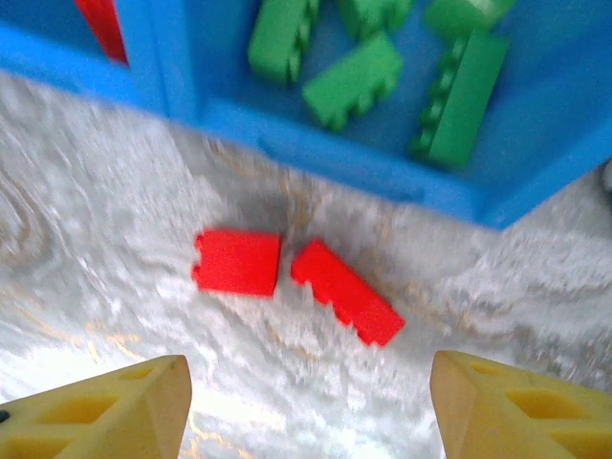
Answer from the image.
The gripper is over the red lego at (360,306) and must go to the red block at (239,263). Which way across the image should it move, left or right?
left

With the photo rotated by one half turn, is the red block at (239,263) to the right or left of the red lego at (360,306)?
right

